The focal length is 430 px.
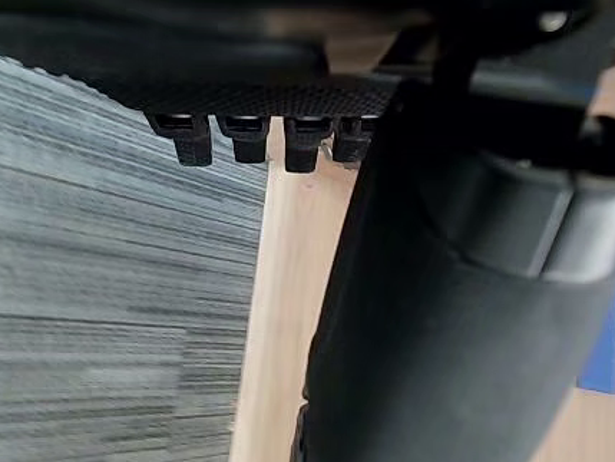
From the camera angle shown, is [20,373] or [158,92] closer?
[158,92]

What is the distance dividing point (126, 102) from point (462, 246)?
0.07 m

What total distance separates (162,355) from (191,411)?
4.27 inches

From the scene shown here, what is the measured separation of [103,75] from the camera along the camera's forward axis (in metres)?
0.06

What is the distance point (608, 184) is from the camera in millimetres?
42

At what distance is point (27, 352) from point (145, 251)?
0.650 ft

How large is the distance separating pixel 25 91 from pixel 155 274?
0.984ft

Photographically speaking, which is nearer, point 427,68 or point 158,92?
point 427,68

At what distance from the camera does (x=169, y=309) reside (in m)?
0.66

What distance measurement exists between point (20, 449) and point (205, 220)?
39.8 centimetres

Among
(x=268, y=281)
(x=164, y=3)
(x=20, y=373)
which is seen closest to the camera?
(x=164, y=3)

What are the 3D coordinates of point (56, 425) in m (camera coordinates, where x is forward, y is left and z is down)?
(0.544, 0.329, 0.255)

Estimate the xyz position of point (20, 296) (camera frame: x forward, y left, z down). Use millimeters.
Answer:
(524, 363, 82)

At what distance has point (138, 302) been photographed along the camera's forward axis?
0.62 m

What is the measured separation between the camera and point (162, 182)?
0.66 metres

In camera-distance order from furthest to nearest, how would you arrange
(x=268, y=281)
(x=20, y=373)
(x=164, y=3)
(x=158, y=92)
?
(x=268, y=281) > (x=20, y=373) > (x=158, y=92) > (x=164, y=3)

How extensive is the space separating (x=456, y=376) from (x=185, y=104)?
6.8 cm

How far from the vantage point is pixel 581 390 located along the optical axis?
49.2cm

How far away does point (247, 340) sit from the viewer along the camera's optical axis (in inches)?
29.16

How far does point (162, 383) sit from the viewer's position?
64.5 cm

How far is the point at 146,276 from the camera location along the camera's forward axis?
63.5 centimetres

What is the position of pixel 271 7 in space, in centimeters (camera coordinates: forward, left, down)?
(4.5, 0.4, -2.3)
